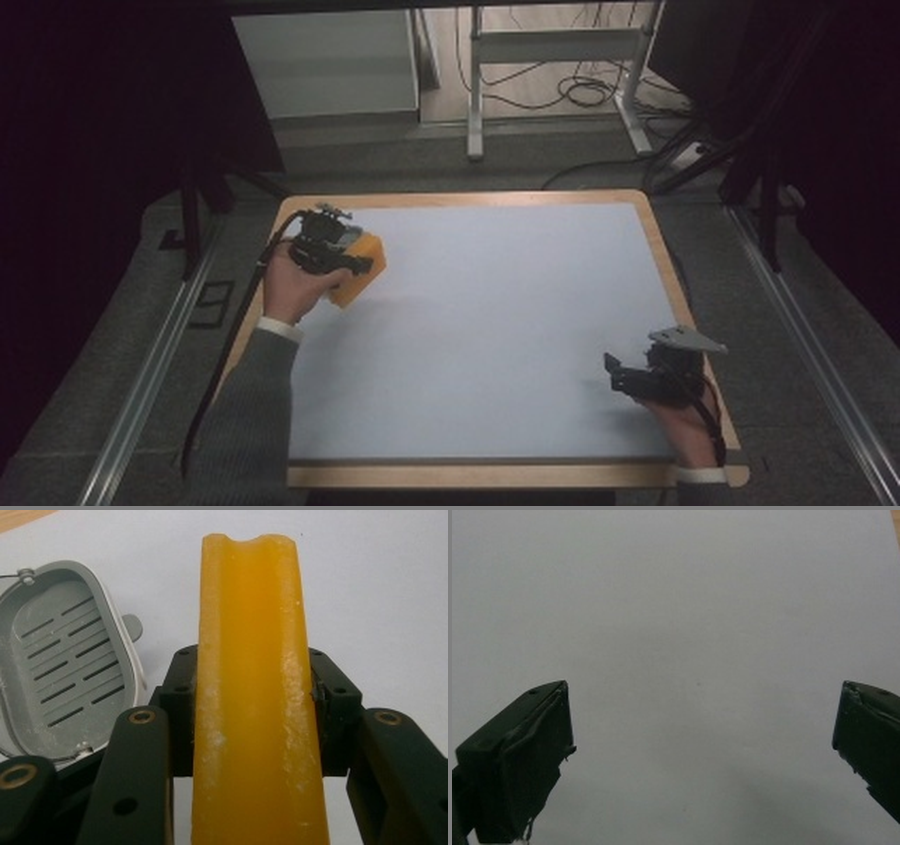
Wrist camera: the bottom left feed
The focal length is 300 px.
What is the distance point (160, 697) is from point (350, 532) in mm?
276

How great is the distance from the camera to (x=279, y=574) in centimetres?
9.6

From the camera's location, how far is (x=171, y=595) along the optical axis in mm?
248

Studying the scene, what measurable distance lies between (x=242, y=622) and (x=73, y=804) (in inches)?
2.46

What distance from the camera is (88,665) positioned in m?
0.189

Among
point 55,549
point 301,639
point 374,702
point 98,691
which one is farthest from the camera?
point 55,549

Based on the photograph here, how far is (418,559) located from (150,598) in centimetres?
24.3

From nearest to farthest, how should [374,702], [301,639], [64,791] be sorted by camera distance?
1. [64,791]
2. [301,639]
3. [374,702]

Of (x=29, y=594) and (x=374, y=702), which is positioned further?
(x=374, y=702)

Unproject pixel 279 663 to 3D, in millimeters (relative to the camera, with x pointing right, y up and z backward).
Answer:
(15, 4, -85)

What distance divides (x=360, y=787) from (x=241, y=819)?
0.102 ft

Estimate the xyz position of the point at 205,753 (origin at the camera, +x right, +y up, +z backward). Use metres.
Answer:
(-0.005, -0.019, -0.076)

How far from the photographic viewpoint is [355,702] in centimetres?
7.9

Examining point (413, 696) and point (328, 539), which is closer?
point (413, 696)

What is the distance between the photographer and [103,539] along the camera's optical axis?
0.260 m

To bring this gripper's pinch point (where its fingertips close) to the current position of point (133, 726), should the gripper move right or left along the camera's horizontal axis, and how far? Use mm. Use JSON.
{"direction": "left", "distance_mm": 28}

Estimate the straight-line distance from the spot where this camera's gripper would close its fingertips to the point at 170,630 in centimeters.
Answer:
14.3

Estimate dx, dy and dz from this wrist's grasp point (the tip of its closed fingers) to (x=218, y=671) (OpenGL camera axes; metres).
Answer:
(-0.008, -0.003, 0.024)

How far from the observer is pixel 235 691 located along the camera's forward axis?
0.268 ft

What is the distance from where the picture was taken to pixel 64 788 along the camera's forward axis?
0.068 m

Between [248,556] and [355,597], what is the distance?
0.631 feet

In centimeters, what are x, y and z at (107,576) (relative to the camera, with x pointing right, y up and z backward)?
(-9.5, 8.3, -24.9)

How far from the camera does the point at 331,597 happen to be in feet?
0.841

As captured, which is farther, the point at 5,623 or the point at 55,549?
the point at 55,549

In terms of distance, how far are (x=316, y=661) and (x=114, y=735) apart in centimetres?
6.5

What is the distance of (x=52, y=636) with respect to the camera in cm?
19.8

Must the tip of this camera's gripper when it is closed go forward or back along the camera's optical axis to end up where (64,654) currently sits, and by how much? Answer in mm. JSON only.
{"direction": "forward", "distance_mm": 86}
